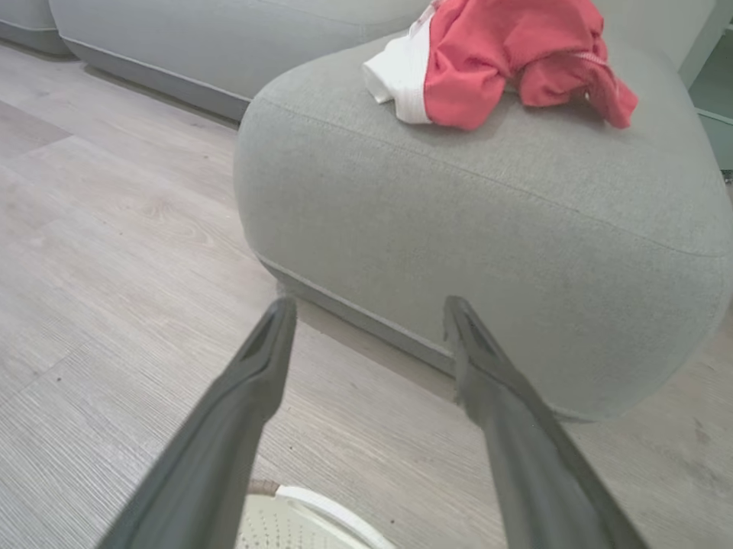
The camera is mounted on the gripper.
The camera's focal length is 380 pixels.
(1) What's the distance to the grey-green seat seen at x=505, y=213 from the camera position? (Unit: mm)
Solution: 350 mm
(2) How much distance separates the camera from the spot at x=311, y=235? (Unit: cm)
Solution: 48.5 cm
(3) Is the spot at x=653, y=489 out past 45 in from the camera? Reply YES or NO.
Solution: NO
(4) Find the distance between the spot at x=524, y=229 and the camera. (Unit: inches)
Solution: 13.7 in
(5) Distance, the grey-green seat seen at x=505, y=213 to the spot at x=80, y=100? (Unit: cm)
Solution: 137.7 cm
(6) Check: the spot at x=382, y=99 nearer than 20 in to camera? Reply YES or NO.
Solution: YES
